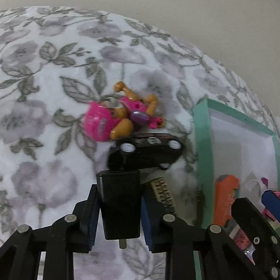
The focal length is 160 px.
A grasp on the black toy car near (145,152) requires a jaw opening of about 3.2 centimetres.
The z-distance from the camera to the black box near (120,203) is 10.3 centimetres.
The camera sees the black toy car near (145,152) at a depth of 12.8 centimetres.
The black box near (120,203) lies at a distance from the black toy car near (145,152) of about 4.7 centimetres.
